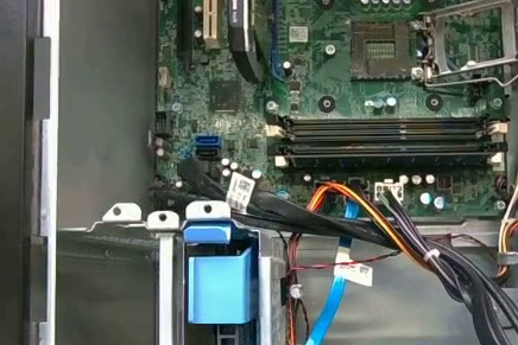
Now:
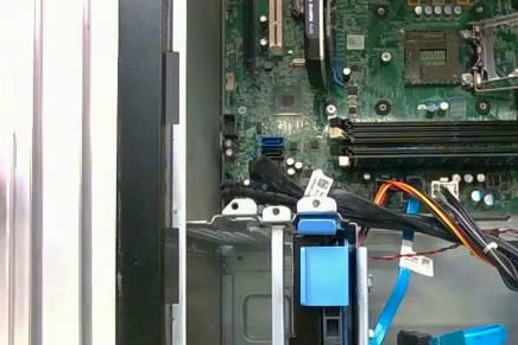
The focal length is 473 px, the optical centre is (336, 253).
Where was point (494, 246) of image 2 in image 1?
[436, 253]
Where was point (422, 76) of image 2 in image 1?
[368, 70]
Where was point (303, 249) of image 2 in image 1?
[192, 260]
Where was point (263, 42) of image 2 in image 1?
[197, 33]
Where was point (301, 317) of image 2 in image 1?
[191, 335]
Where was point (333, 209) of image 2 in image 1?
[227, 215]
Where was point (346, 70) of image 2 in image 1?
[286, 64]
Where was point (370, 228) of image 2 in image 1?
[301, 233]
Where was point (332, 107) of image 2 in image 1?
[272, 103]
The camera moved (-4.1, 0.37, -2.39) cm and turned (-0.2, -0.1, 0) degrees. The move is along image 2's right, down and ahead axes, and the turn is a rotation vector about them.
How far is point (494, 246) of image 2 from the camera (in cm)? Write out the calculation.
Match in image 1: (436, 253)
Lens distortion: small
With the camera's turn undone = (436, 253) rotated by (0.2, 0.1, 0) degrees = (437, 251)
Parallax in x = 437 − 494 = -57 px
Pixels from centre = 437 − 336 = 101 px
Depth = (focal length × move right − pixels from centre × move ahead) ÷ parallax = (473 × (-4.1) − 101 × (-2.39)) ÷ (-57) = (-1939.3 − (-241.39)) ÷ (-57) = -1697.91 ÷ (-57) = 29.8 cm
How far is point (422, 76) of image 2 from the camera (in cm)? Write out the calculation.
Match in image 1: (368, 70)
Lens distortion: small
With the camera's turn undone = (368, 70) rotated by (0.2, 0.1, 0) degrees = (369, 68)
Parallax in x = 369 − 422 = -53 px
Pixels from centre = 369 − 336 = 33 px
Depth = (focal length × move right − pixels from centre × move ahead) ÷ parallax = (473 × (-4.1) − 33 × (-2.39)) ÷ (-53) = (-1939.3 − (-78.87)) ÷ (-53) = -1860.43 ÷ (-53) = 35.1 cm
